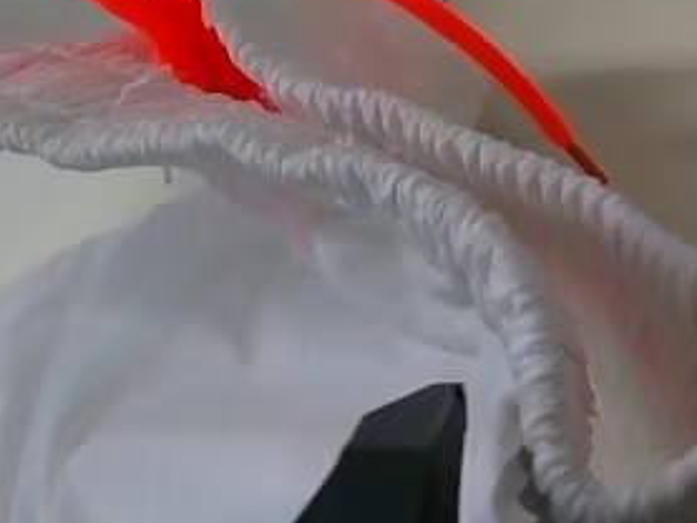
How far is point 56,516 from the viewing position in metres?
0.28

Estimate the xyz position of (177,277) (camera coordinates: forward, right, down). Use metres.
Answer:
(0.289, -0.047, 0.005)

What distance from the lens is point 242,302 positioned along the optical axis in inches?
9.96

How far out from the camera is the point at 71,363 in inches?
12.69

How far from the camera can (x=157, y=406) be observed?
0.883 feet

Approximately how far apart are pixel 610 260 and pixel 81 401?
24.2cm

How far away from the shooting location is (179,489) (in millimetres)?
247

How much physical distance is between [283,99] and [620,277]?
5.1 cm

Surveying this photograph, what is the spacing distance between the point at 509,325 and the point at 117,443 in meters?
0.21

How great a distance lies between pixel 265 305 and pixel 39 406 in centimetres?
11.8

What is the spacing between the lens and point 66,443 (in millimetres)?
298

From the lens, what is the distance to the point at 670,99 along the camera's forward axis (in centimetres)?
20.5

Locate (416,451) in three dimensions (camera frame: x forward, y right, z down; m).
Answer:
(0.075, 0.005, 0.015)

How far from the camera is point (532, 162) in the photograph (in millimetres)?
94

